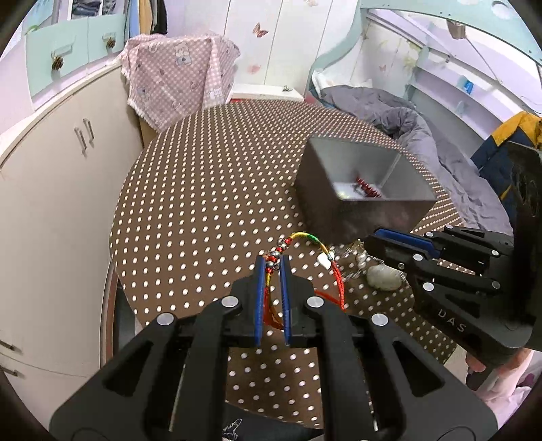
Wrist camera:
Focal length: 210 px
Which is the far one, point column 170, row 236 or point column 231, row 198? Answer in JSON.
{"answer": "point column 231, row 198"}

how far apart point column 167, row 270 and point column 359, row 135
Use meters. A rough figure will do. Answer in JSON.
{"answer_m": 0.42}

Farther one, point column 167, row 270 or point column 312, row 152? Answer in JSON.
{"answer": "point column 312, row 152"}

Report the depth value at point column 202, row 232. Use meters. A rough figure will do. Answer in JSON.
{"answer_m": 0.19}

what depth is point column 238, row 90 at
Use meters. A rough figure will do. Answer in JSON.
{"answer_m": 1.37}

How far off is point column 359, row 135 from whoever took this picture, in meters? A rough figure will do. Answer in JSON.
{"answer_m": 0.39}

